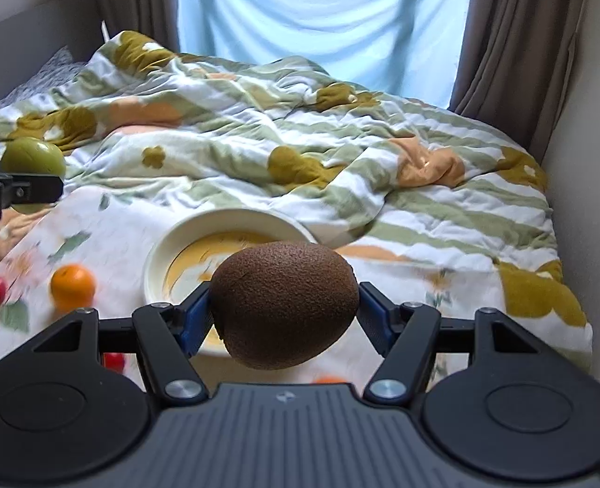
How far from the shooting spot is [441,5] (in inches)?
42.24

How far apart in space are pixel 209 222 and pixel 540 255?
27.98 inches

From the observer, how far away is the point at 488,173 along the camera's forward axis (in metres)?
0.882

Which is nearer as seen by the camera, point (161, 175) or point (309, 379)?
point (309, 379)

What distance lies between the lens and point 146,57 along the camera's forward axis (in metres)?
0.958

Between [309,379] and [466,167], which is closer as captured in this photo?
[309,379]

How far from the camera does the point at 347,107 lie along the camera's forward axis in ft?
3.516

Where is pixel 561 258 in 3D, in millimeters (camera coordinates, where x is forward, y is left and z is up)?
(877, -829, -71)

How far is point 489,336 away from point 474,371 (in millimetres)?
19

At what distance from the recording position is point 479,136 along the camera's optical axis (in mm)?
1027

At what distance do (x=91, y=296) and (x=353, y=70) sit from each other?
140.1cm

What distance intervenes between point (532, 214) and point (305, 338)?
87.9cm

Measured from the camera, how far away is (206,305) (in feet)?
0.397

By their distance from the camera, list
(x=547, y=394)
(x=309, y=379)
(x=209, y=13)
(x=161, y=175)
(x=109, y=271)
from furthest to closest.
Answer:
(x=209, y=13), (x=161, y=175), (x=109, y=271), (x=309, y=379), (x=547, y=394)

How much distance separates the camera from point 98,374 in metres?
0.057

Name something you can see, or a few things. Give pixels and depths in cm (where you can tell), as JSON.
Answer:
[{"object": "rumpled striped quilt", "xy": [279, 143], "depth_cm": 83.4}, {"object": "brown kiwi", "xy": [285, 304], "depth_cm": 11.4}, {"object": "orange-coloured fruit", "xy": [328, 380]}, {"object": "floral-print table", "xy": [102, 241], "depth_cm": 41.8}, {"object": "apple", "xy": [32, 164]}]

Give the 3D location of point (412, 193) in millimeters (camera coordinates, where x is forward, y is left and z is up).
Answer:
(828, -279, 120)

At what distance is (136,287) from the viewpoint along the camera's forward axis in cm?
37.7
